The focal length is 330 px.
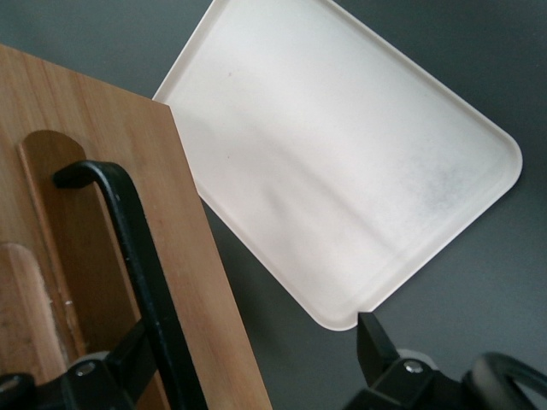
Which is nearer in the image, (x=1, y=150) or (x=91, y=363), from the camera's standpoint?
(x=91, y=363)

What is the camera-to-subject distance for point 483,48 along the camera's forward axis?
0.306m

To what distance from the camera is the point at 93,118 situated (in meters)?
0.187

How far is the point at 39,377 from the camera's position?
12.3cm

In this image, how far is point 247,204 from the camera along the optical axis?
0.410 metres

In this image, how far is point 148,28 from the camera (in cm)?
45.1

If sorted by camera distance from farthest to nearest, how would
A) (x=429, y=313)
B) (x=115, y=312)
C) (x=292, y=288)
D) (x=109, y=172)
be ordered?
1. (x=292, y=288)
2. (x=429, y=313)
3. (x=115, y=312)
4. (x=109, y=172)

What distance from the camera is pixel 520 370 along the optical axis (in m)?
0.111

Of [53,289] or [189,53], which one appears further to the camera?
[189,53]

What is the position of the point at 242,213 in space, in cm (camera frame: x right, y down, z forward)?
(-4.4, 1.1, 41.3)

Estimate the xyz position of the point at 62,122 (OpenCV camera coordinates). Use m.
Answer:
(-0.112, -0.043, 0.170)

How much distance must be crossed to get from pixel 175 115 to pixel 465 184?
358 millimetres

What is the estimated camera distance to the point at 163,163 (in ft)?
0.727

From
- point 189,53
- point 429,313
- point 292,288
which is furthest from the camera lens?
point 189,53

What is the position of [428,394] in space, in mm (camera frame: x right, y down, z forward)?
(40, 50, 86)

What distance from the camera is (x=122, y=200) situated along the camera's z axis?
0.416ft

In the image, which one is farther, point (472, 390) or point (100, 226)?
point (100, 226)

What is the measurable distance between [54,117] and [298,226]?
0.882 feet

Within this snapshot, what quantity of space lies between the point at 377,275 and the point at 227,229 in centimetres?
19.1

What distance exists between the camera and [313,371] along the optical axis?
39.4cm

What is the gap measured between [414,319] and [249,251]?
204 mm

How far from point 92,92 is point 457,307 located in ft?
1.194

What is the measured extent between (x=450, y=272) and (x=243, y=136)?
27.6 cm
